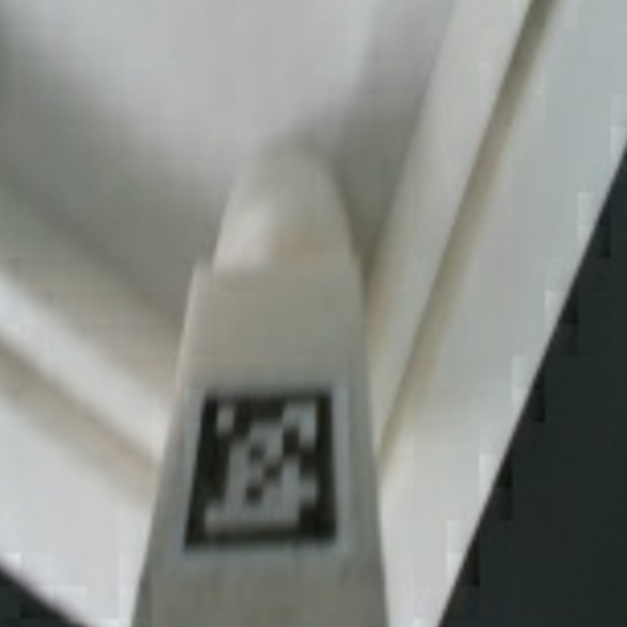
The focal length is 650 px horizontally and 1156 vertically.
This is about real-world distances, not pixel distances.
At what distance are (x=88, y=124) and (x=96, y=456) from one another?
0.044m

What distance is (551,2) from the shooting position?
12.5 centimetres

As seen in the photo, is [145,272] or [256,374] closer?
[256,374]

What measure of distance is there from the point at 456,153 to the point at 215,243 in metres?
0.061

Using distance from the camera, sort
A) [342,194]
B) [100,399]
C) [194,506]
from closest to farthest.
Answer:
1. [194,506]
2. [100,399]
3. [342,194]

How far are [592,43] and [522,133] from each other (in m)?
0.016

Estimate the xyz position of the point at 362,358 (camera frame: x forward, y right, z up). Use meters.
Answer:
(0.105, 0.008, -0.004)

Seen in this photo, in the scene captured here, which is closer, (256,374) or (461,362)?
(256,374)

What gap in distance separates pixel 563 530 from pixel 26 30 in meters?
0.154

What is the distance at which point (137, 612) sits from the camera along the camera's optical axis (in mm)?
70

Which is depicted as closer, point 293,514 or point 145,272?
point 293,514

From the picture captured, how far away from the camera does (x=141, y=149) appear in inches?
6.07

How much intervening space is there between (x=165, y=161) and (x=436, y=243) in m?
0.065

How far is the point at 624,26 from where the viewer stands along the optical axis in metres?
0.126

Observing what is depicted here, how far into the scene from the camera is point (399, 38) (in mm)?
151

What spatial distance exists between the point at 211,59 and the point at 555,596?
0.410ft

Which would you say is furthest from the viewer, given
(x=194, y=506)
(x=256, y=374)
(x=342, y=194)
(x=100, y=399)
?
(x=342, y=194)

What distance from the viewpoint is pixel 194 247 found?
0.159 metres

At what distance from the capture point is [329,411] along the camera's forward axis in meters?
0.097

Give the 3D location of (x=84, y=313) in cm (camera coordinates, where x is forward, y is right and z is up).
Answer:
(14.4, -5.1, 0.0)

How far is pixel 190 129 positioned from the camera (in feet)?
0.504

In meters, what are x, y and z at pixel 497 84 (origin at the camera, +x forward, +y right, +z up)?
(0.127, 0.036, 0.025)

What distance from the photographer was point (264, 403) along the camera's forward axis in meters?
0.099
